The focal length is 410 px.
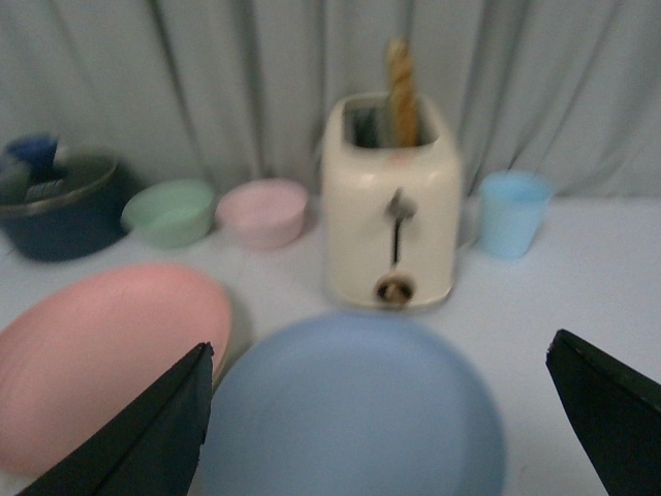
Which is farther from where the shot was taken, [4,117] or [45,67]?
[4,117]

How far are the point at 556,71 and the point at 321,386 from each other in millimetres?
423

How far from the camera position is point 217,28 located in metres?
0.447

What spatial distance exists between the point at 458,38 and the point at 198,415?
1.542ft

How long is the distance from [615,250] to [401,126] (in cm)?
31.5

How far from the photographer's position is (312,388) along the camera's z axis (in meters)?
0.356

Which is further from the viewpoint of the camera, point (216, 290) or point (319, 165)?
point (319, 165)

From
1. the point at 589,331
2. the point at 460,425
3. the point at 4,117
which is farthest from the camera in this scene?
the point at 4,117

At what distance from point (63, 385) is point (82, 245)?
217mm

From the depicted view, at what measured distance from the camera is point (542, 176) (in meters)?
0.554

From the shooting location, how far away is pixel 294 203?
567 millimetres

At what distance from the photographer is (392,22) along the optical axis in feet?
1.467

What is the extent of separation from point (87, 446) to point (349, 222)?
0.986ft

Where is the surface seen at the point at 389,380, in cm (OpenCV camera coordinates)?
(5.1, 11.1, 35.7)

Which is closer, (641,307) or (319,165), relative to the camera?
(641,307)

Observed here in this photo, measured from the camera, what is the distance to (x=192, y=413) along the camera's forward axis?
8.9 centimetres

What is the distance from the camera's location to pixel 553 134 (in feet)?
1.659

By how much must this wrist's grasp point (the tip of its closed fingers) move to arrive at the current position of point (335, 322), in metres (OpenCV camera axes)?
(-0.004, 0.044, 0.292)

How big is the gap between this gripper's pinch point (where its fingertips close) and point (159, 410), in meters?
0.047

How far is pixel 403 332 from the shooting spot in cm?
37.9

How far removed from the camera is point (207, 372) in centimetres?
9.8

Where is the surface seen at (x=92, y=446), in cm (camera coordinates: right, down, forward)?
(-4.1, 3.3, 7.0)

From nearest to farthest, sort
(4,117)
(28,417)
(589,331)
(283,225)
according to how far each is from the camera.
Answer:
(28,417) < (589,331) < (283,225) < (4,117)

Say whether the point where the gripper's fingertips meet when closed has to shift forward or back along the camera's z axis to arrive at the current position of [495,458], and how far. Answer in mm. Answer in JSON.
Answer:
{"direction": "forward", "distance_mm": 185}

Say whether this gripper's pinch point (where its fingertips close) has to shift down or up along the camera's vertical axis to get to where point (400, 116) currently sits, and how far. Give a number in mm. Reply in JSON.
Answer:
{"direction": "up", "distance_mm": 151}

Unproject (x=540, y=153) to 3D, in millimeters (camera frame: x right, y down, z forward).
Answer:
(269, -128, 524)

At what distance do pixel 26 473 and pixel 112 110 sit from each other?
42.6 centimetres
